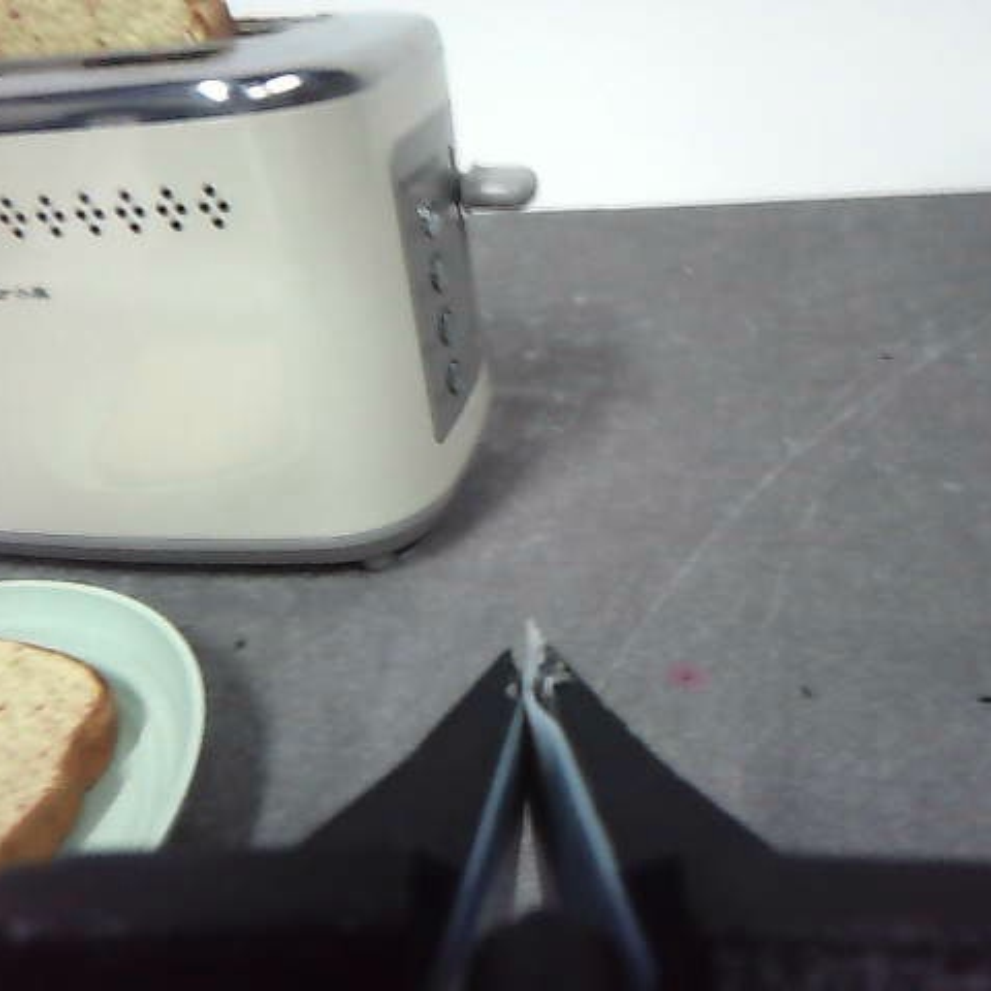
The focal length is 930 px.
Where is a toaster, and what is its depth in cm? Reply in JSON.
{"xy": [168, 308], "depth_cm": 30.1}
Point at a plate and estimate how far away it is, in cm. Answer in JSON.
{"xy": [93, 624], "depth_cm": 32.3}
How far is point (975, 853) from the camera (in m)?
0.240
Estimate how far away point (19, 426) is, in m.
0.338
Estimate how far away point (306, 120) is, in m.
0.275
